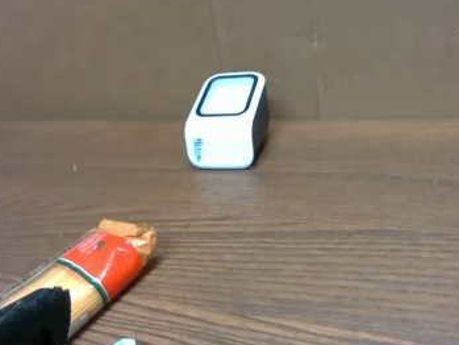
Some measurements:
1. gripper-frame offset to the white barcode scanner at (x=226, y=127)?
Left 5.7 centimeters, then down 11.2 centimeters, then forward 41.4 centimeters
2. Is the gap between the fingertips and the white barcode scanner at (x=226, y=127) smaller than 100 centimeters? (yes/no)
Yes
